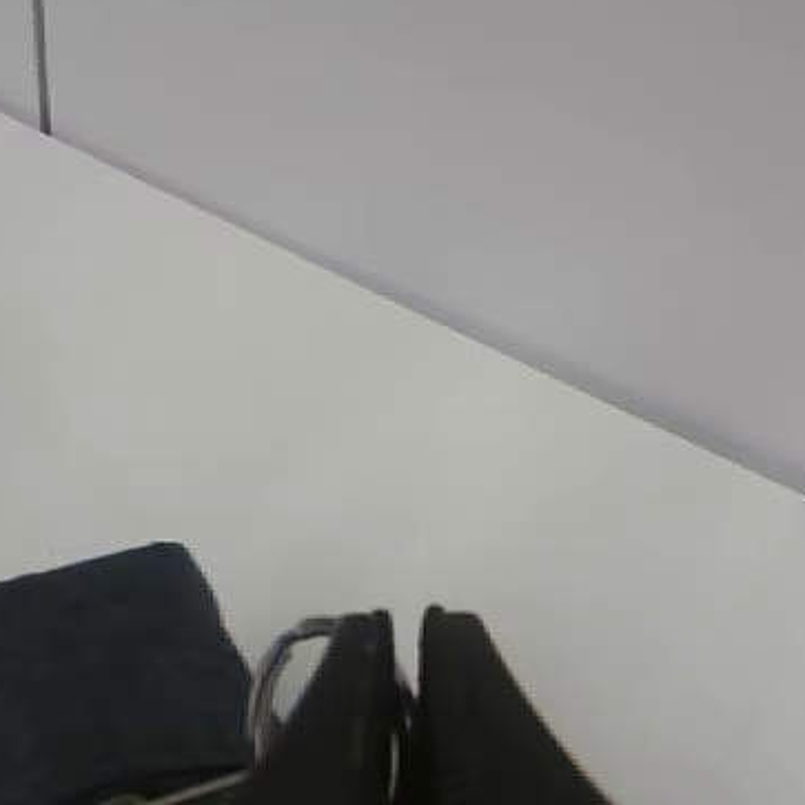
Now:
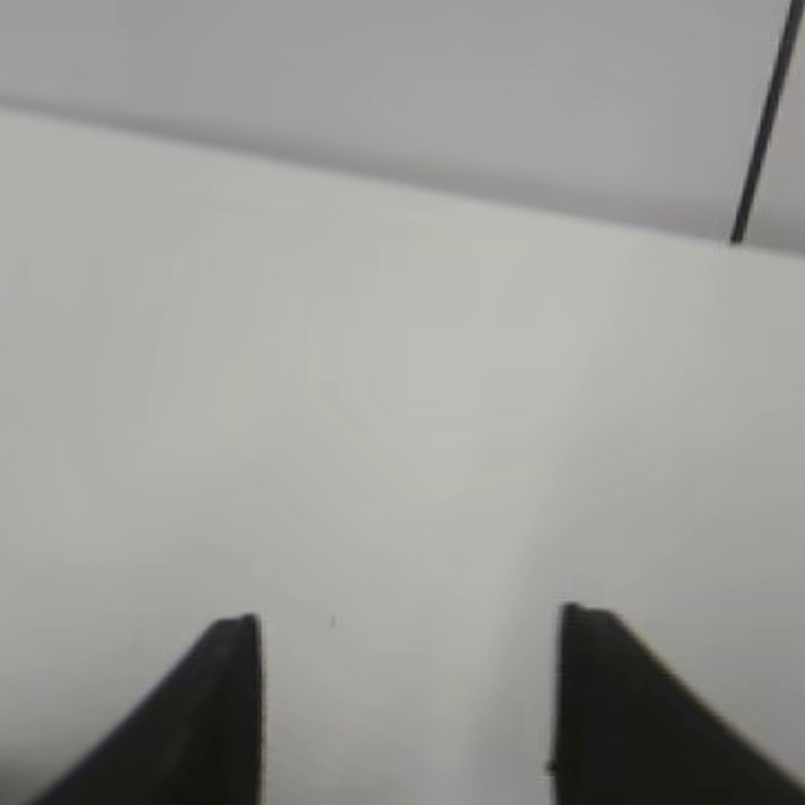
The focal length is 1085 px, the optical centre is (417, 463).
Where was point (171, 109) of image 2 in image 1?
[382, 265]
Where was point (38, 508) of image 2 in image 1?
[257, 560]
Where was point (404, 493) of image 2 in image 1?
[548, 616]
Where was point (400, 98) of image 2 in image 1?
[579, 313]
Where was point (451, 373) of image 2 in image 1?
[586, 531]
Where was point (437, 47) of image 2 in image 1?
[628, 289]
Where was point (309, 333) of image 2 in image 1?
[477, 472]
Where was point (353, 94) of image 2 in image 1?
[543, 299]
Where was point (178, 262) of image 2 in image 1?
[374, 388]
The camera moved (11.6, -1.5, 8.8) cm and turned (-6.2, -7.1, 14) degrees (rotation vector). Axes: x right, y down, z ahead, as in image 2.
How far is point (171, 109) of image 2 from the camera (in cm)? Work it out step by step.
Match in image 1: (382, 265)
Lens distortion: small
With the camera's turn undone = (382, 265) rotated by (6.2, 7.1, -14) degrees = (454, 140)
Shift in x = 454 − 171 = 283 px
Pixels from centre = 454 − 417 = 37 px
Depth = (focal length × move right − pixels from centre × move ahead) / shift = (1085 × 11.6 − 37 × 8.8) / 283 = (12586 − 325.6) / 283 = 12260.4 / 283 = 43.3 cm
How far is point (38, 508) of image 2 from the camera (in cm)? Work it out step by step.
Match in image 1: (257, 560)
Lens distortion: small
With the camera's turn undone = (257, 560) rotated by (6.2, 7.1, -14) degrees = (405, 462)
Shift in x = 405 − 38 = 367 px
Pixels from centre = 405 − 417 = -12 px
Depth = (focal length × move right − pixels from centre × move ahead) / shift = (1085 × 11.6 − (-12) × 8.8) / 367 = (12586 − (-105.6)) / 367 = 12691.6 / 367 = 34.6 cm
